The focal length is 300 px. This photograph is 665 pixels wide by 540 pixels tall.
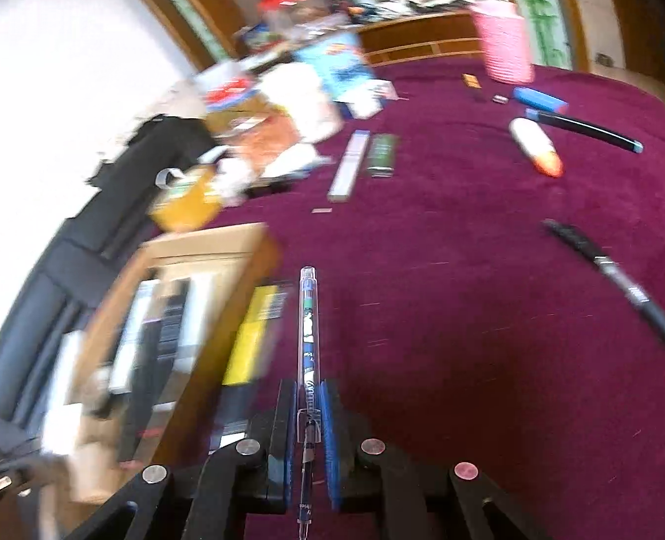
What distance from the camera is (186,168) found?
1.251 meters

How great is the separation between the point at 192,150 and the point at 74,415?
1382 mm

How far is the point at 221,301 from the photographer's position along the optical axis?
201 mm

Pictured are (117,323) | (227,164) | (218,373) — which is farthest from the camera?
(227,164)

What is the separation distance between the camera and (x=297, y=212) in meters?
0.306

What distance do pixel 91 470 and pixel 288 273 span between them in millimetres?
242

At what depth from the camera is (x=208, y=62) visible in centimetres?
129.4

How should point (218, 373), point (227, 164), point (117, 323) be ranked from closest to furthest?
point (218, 373), point (117, 323), point (227, 164)

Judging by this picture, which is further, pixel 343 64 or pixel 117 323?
pixel 343 64

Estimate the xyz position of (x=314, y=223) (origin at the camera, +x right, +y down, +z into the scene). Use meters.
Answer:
(-0.017, -0.043, 0.280)

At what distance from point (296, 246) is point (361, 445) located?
0.692 ft

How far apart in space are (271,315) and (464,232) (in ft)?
0.510

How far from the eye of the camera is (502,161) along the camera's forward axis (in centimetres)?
24.6

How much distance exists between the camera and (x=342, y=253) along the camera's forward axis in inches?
9.50

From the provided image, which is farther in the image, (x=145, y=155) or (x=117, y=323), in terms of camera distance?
(x=145, y=155)

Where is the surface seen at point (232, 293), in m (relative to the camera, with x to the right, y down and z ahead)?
(-0.073, 0.016, 0.212)

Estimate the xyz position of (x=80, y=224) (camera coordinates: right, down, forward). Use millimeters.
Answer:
(-1004, -224, 906)

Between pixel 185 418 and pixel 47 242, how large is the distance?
4.473ft

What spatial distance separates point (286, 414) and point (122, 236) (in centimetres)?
126.9

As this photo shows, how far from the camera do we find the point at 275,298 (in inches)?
9.01

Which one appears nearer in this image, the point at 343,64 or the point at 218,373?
the point at 218,373

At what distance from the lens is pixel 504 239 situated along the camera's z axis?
192 mm

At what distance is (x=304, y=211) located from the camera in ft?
0.988
